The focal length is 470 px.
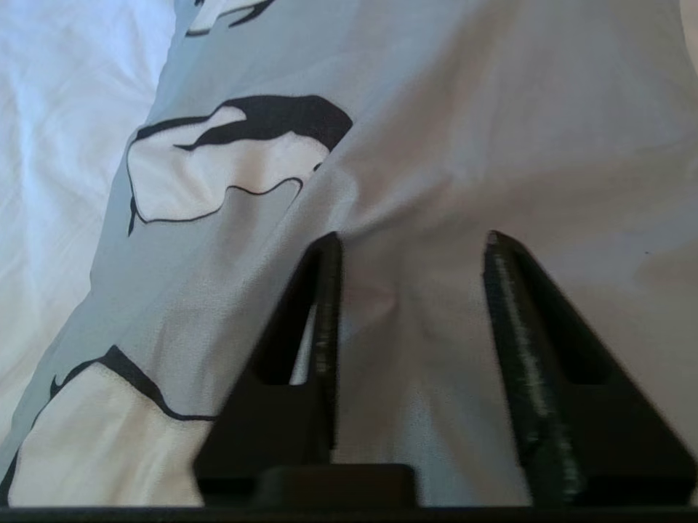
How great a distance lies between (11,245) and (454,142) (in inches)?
12.82

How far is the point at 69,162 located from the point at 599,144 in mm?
361

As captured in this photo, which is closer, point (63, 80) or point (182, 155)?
point (182, 155)

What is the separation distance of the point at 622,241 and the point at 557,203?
0.078 feet

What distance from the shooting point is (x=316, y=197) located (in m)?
0.134

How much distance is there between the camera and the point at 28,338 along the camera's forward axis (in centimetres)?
30.2

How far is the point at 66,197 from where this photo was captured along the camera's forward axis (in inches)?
13.68

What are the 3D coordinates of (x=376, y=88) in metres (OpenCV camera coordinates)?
(0.009, -0.058, 0.156)

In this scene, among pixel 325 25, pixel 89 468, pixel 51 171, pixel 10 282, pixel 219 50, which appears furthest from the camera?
pixel 51 171

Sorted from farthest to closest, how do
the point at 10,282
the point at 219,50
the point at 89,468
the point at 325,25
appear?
the point at 10,282
the point at 219,50
the point at 325,25
the point at 89,468

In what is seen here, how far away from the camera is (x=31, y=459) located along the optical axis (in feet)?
0.497

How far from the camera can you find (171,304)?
0.139 meters

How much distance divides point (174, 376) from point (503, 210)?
10.7 centimetres

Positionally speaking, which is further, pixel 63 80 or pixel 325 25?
pixel 63 80

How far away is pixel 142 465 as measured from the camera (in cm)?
13.0

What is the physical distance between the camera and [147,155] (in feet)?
0.666

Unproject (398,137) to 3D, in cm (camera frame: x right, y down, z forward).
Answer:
(1.5, -3.8, 14.2)

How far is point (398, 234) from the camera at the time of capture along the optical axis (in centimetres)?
13.3

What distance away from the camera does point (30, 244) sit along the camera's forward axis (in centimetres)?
33.2

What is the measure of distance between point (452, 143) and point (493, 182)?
0.058 ft

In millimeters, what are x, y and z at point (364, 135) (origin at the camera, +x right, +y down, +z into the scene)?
(5, -38, 140)

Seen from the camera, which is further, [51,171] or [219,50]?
[51,171]

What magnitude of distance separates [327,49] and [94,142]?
0.881 ft
